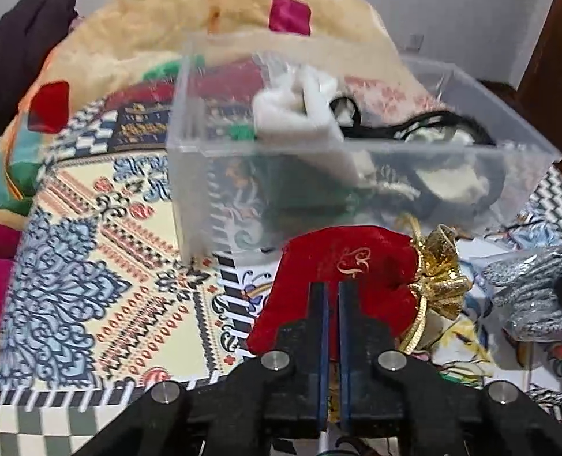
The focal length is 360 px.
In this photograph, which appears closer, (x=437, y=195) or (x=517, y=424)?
(x=517, y=424)

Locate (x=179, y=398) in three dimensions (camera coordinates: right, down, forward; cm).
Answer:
(-2.3, 3.8, 7.0)

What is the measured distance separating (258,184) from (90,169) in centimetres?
15.2

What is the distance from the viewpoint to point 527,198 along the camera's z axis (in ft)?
0.73

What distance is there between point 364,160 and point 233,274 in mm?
92

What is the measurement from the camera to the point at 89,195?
0.710 ft

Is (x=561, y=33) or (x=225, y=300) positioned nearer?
(x=225, y=300)

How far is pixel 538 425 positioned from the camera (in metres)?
0.05

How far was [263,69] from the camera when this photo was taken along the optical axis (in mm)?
280

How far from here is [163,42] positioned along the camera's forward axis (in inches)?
21.33

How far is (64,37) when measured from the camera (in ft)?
1.83

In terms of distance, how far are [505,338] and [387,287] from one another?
10.9 centimetres

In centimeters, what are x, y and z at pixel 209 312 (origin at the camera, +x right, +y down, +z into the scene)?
(-3.6, 4.2, 17.3)

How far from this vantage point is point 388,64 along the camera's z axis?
0.29 meters

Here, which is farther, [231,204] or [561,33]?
[561,33]

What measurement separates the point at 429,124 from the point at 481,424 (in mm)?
248

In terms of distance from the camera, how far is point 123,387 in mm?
139

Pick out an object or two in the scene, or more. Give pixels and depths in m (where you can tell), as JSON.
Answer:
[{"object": "red velvet pouch", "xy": [364, 262], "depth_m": 0.135}, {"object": "clear plastic bin", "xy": [220, 152]}]
